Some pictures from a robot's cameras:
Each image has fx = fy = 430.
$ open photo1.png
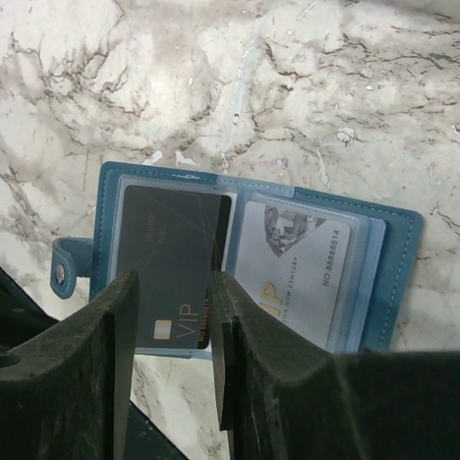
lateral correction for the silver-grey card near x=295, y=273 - right
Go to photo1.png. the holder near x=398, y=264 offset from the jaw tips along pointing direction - 1.5 cm
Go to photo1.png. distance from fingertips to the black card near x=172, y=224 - 6.6 cm
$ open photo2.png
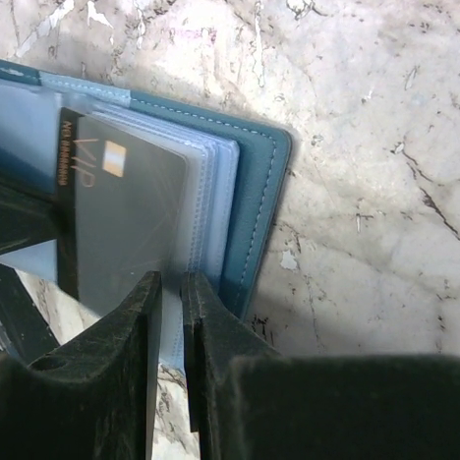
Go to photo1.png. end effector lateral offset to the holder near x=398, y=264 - right 8.9 cm
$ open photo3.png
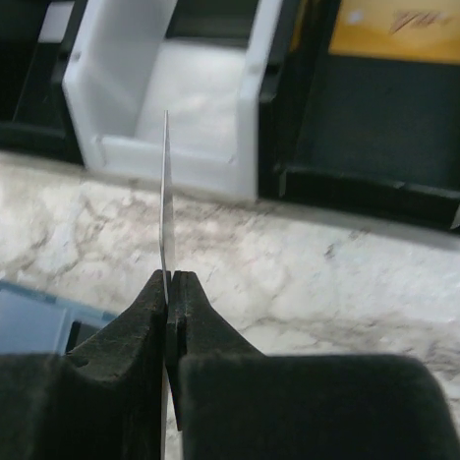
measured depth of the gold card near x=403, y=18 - 27.1 cm
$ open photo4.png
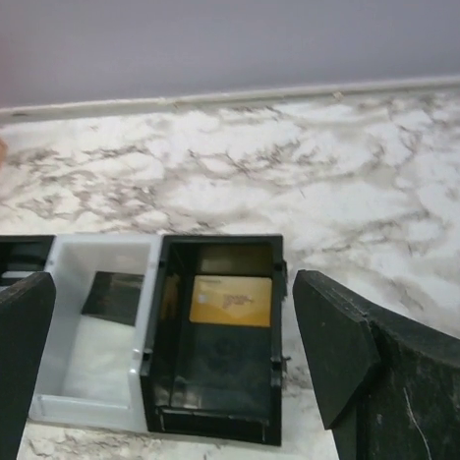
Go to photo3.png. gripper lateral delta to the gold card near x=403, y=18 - right 14.4 cm
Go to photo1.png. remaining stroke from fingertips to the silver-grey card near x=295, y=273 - 2.5 cm
